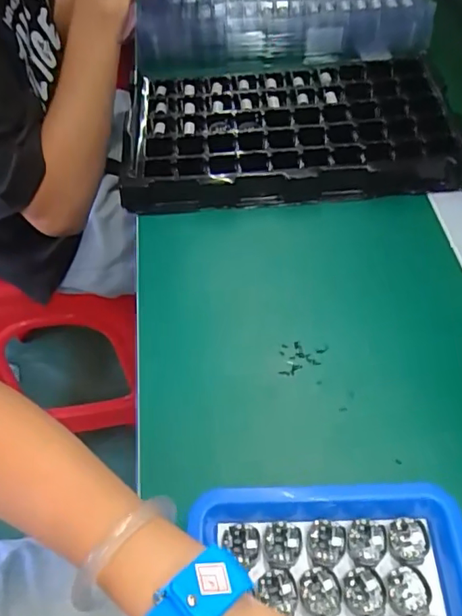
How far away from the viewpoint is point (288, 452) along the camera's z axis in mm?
399

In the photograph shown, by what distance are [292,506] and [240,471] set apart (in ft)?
0.215

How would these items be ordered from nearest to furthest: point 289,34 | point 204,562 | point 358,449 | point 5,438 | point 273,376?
point 204,562, point 5,438, point 358,449, point 273,376, point 289,34

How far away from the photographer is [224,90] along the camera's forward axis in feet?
2.052

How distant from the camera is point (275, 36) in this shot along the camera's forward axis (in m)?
0.663

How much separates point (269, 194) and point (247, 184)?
0.081ft

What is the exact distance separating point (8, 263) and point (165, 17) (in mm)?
365

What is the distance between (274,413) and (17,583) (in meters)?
0.261

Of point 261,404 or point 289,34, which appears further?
point 289,34

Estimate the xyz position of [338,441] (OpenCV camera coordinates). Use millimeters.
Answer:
(80, 100, 395)

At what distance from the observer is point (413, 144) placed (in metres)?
0.543

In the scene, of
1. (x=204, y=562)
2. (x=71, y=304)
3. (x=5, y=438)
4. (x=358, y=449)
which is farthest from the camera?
(x=71, y=304)

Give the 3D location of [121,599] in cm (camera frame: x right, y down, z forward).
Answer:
(-5.4, 14.5, 26.2)

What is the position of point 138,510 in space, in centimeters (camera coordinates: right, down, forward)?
(-4.9, 10.7, 28.1)

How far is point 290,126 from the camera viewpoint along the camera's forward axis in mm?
580

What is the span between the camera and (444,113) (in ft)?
1.843

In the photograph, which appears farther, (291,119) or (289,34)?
(289,34)

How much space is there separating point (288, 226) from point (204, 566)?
14.05 inches

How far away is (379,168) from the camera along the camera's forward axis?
534mm

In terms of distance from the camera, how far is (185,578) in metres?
0.244

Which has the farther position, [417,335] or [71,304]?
[71,304]

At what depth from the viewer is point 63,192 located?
557mm

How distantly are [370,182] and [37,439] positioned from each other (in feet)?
1.290
